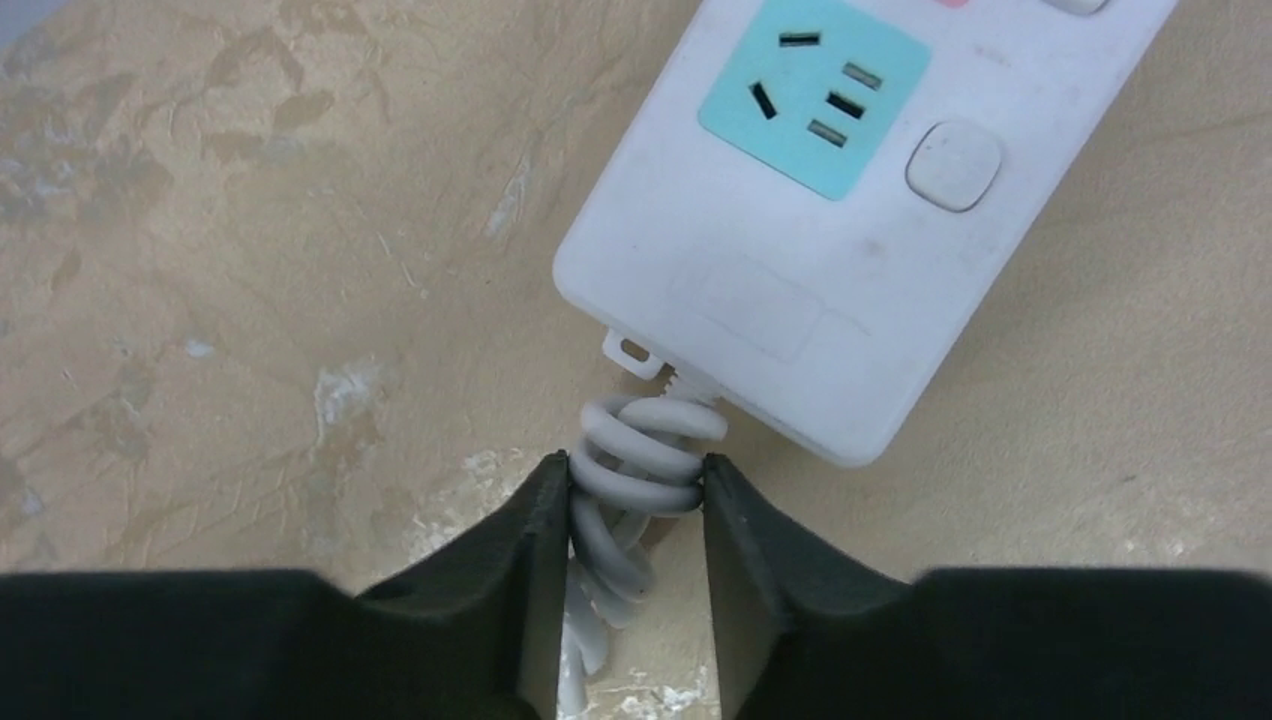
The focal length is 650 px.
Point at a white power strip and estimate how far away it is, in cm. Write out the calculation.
Position in the image: (840, 225)
Edges: (681, 40), (1010, 255)
Apparent size = sqrt((1010 - 681)^2 + (255 - 40)^2) = 393 px
Actual size: about 7.8 cm
Distance = focal length * actual size / apparent size = 650 * 7.8 / 393 = 12.9 cm
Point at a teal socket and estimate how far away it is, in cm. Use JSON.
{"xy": [815, 93], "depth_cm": 12.7}
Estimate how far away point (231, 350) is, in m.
0.184
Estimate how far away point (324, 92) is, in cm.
17.9
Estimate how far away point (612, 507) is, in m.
0.142
